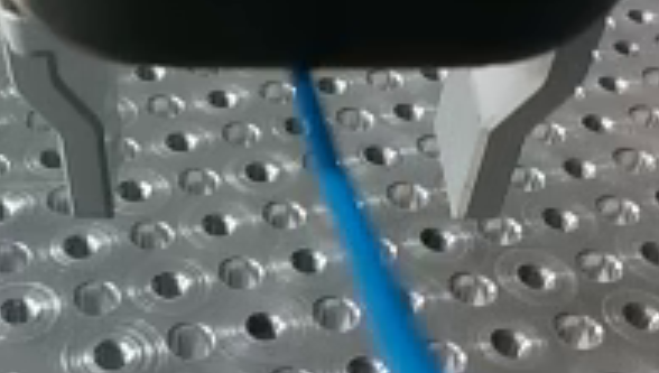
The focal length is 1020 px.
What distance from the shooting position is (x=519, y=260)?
211 mm

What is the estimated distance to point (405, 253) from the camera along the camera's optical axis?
207 mm

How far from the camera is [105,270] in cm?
19.1

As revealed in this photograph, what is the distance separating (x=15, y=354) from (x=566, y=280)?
107mm

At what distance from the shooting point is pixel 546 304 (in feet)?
0.662

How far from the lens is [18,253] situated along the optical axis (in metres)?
0.192

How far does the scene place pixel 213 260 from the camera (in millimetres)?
198

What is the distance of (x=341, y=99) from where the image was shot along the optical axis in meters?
0.247

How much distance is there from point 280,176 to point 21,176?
2.17 inches

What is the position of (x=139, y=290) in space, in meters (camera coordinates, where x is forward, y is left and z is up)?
(0.189, 0.035, -0.020)

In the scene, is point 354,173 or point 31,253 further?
point 354,173

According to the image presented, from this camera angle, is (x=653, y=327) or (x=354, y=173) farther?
(x=354, y=173)

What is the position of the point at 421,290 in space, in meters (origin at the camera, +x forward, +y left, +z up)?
(0.200, -0.017, -0.020)

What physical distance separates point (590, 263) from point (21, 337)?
11.3 cm

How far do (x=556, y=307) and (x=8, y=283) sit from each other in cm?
10.3

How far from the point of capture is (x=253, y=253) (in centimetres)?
20.1

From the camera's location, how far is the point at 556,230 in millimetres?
220

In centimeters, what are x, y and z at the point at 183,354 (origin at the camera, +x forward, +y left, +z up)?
(17.9, 2.6, -3.0)

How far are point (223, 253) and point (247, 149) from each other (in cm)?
3.4

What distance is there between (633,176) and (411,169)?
50mm

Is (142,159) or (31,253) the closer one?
(31,253)
